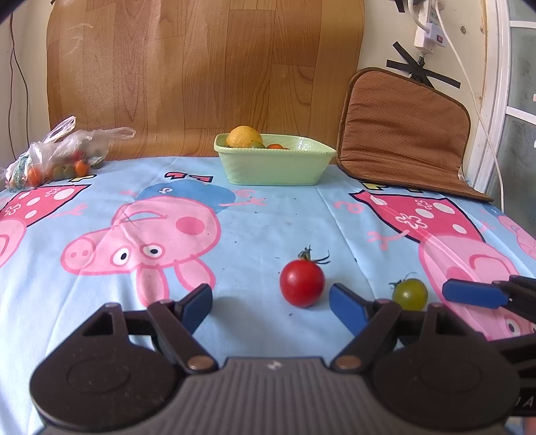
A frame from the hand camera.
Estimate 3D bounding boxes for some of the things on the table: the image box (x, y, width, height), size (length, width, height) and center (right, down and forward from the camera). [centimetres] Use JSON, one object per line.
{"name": "red tomato", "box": [280, 248, 48, 60], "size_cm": [2.8, 2.5, 2.6], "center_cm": [2.3, 4.4, 15.4]}

